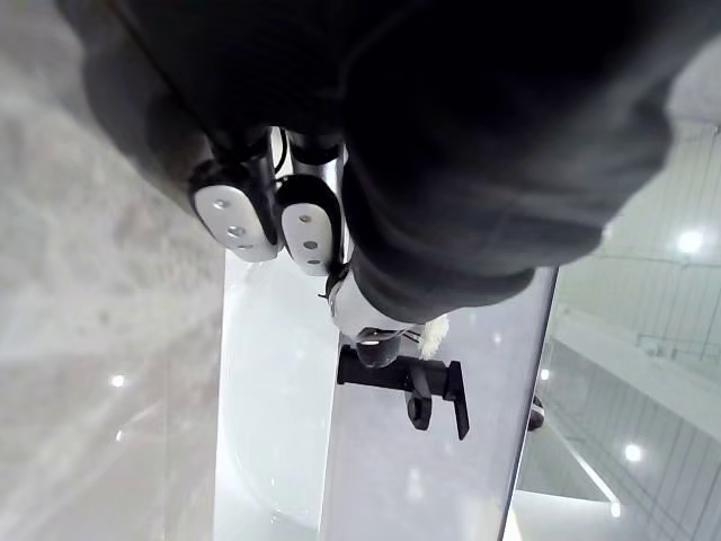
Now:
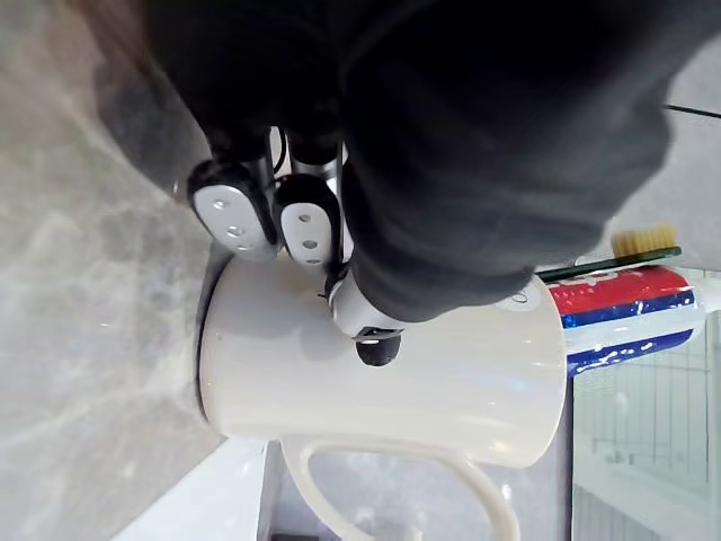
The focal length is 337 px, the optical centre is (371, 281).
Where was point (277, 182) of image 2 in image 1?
on the gripper
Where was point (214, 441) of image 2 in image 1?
hidden
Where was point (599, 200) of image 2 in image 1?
on the gripper
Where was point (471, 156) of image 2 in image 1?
on the gripper
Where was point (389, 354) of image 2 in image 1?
on the gripper
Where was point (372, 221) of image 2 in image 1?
on the gripper
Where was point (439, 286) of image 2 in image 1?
on the gripper
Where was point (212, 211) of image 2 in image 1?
on the gripper
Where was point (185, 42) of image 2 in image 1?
on the gripper
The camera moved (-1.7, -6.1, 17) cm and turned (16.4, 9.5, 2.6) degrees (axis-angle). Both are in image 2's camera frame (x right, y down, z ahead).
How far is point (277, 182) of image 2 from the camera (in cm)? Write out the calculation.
In image 1: it moves with the camera, so can't triangulate
Depth by eye ≈ 10.5 cm
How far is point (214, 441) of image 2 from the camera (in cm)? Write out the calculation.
In image 1: hidden, so can't triangulate
Depth by eye ≈ 17.0 cm
